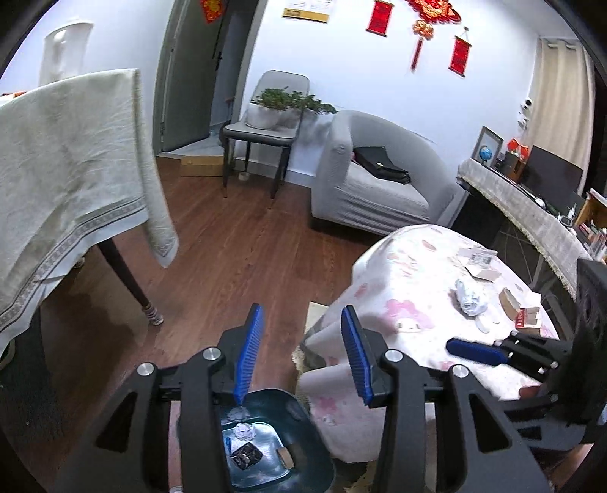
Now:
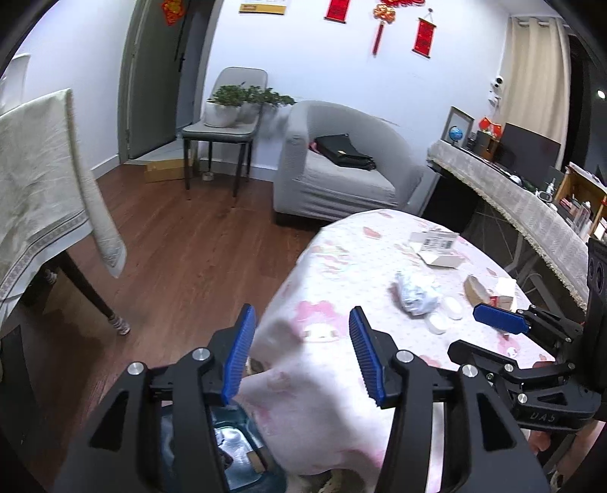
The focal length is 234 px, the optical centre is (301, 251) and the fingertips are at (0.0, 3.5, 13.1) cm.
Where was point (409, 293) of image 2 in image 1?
[467, 297]
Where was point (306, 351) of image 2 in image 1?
[400, 339]
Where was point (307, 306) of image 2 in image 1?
[396, 303]
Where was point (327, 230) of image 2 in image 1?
[396, 240]
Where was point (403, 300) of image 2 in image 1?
[462, 303]
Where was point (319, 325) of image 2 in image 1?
[407, 319]
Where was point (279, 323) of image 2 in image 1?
[367, 317]
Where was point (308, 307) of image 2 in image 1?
[397, 304]
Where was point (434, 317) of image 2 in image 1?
[483, 319]
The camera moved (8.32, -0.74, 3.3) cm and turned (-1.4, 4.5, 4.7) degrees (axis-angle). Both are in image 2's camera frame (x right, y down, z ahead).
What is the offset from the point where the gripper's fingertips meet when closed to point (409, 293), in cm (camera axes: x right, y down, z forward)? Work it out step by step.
Match in image 1: (467, 297)
Lens distortion: too large to triangulate
Depth by eye ≈ 22.2 cm
Right of the camera ≈ 11.2 cm
Down from the camera ≈ 4.3 cm
From the fingertips = (right, down, depth) − fingertips = (11.2, 4.3, 22.2) − (0.0, 3.5, 13.1) = (11.2, 0.8, 9.1) cm
Would the fingertips close on that exact spot? no
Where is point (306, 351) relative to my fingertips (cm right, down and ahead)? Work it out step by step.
Match in image 1: (400, 339)
Lens distortion: too large to triangulate
Depth by eye ≈ 17.8 cm
Right of the camera ≈ 0.4 cm
Down from the camera ≈ 8.1 cm
From the fingertips = (right, down, depth) − fingertips = (0.4, 8.1, 17.8) − (0.0, 3.5, 13.1) = (0.4, 4.6, 4.7) cm
Would the fingertips close on that exact spot? no
